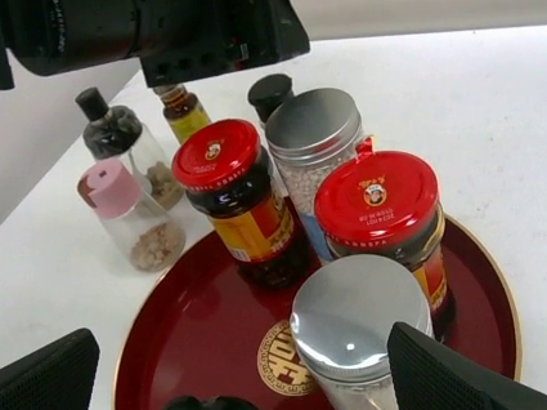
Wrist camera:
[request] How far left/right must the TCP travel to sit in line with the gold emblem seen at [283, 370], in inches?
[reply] right 1.0
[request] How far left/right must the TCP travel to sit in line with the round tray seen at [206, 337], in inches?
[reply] left 1.5
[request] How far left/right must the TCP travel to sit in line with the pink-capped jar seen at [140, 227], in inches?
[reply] left 4.1
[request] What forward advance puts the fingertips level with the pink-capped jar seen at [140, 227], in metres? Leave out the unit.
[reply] 0.257
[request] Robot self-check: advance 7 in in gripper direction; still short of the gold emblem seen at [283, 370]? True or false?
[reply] false
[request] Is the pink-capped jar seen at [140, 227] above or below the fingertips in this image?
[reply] above
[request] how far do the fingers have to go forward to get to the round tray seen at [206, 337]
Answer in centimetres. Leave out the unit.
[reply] 15.4
